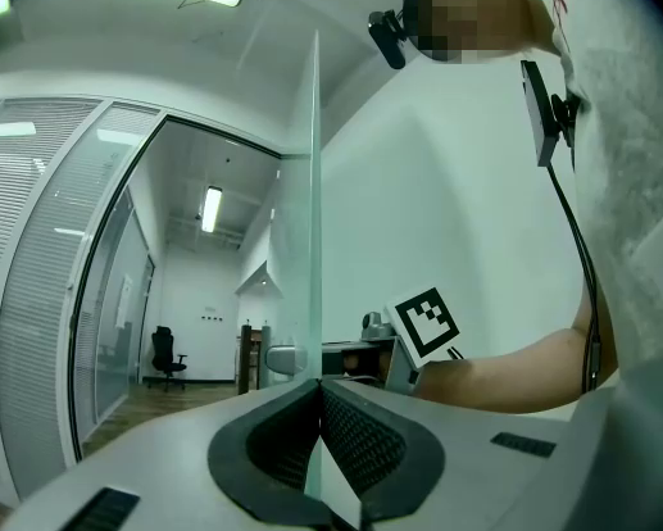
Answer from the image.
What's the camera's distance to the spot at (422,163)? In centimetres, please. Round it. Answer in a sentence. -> Along the camera's viewing axis, the spot at (422,163) is 68cm out.
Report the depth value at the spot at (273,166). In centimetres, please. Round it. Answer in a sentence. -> The camera sees the spot at (273,166) at a depth of 281cm.
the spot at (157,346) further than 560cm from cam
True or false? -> false
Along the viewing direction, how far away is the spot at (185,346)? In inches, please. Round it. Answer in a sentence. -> The camera is separated from the spot at (185,346) by 116in.
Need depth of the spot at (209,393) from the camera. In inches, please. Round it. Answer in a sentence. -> Looking through the camera, the spot at (209,393) is about 100in away.
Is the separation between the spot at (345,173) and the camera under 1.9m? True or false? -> true
